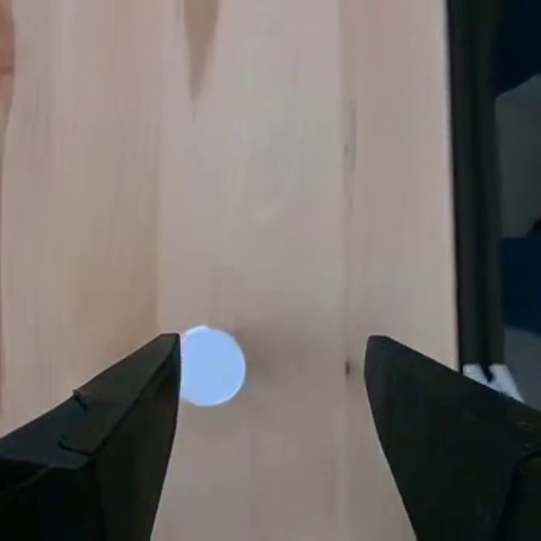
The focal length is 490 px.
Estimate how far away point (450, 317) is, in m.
0.228
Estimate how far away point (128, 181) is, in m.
0.235
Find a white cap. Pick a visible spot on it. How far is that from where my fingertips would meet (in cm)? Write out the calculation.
Where the fingertips would meet: at (282, 359), depth ≈ 11.0 cm
White cap: at (209, 365), depth ≈ 16.3 cm
Forward = object depth - fingertip depth = 16.3 - 11.0 = 5.3 cm
Right of the fingertips ≈ -1.9 cm
Down from the fingertips ≈ 1.2 cm
Distance = √(forward² + right² + down²) = √(5.3² + (-1.9)² + 1.2²) = 5.8 cm
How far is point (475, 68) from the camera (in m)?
0.234
